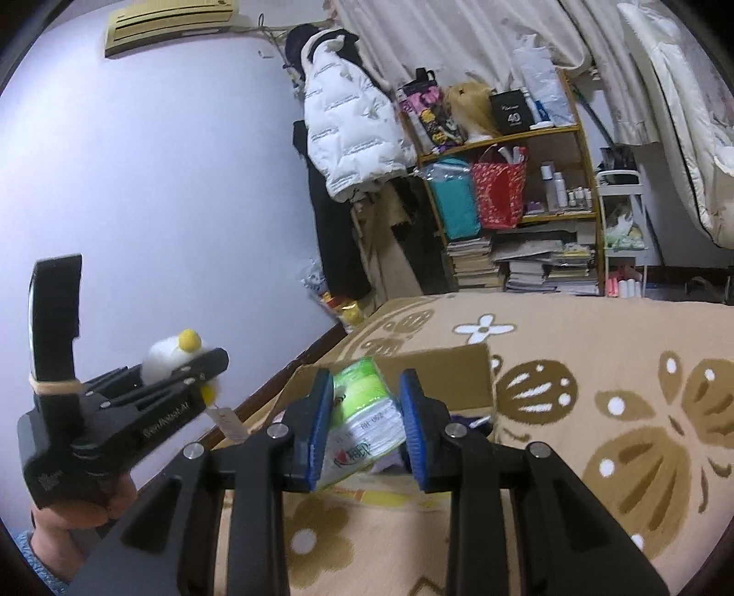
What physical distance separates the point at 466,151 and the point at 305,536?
4.053 ft

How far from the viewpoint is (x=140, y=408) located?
0.329ft

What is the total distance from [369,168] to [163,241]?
0.851 meters

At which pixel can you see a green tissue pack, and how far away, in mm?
[363, 422], 106 mm

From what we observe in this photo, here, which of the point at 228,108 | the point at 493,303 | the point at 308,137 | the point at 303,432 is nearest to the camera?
the point at 303,432

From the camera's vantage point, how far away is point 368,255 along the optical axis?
1.248m

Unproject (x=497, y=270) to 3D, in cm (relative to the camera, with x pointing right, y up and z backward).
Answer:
(55.9, 14.4, -111.3)

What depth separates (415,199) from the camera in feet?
4.219

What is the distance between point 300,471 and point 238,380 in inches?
50.54

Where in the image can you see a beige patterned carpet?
[597, 367]

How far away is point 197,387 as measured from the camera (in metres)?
0.129

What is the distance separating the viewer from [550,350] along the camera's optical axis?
0.361 metres

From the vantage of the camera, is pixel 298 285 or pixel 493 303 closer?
pixel 493 303

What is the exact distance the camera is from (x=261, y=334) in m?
1.250

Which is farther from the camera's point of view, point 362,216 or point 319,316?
point 319,316

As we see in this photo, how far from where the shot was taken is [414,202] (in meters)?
1.283

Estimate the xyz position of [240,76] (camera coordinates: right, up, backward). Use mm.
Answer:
(-667, 1204, -1015)

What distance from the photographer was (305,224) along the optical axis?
4.463ft

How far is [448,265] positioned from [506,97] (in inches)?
31.02
